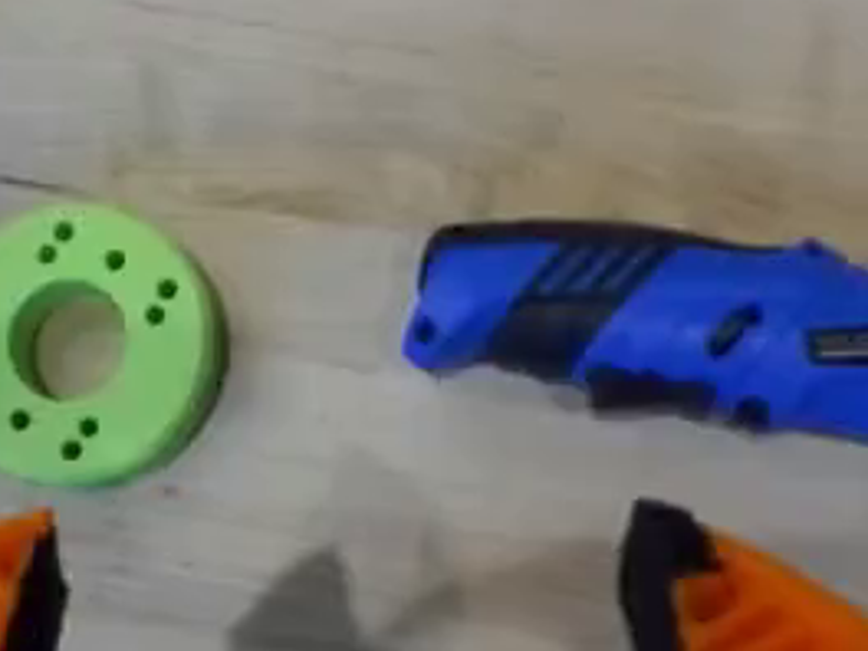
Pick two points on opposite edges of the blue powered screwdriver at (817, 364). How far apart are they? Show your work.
True span ≈ 4.9 cm
Edge pixels: (809, 432), (832, 252)
Span in pixels = √((832 − 809)² + (432 − 252)²) = 181 px
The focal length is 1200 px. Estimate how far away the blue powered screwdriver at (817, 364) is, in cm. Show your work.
Distance = focal length × true span / span in pixels = 1200 × 4.9 / 181 = 32.5 cm
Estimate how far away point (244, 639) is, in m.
0.37
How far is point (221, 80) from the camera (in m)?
0.39
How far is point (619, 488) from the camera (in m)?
0.36
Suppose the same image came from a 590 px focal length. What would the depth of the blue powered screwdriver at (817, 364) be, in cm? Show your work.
Distance = focal length × true span / span in pixels = 590 × 4.9 / 181 = 16.0 cm
